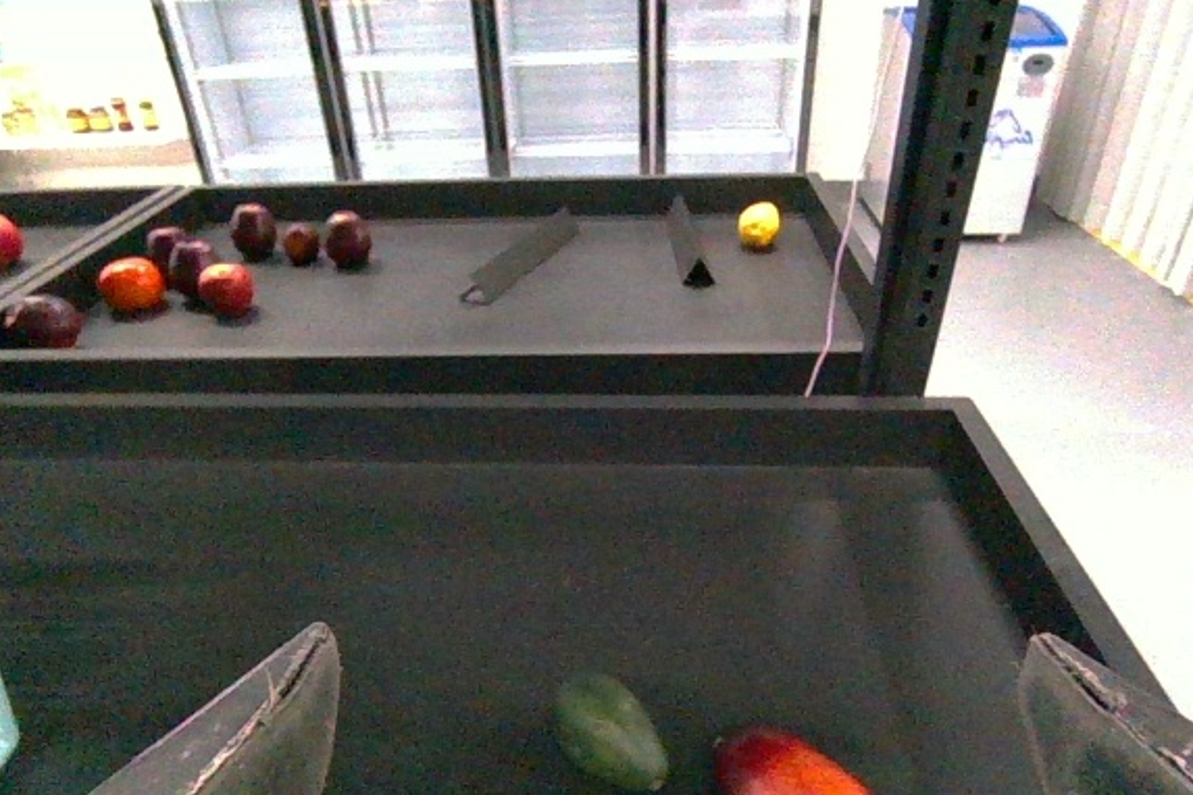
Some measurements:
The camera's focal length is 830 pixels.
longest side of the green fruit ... 0.090 metres
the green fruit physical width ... 0.056 metres
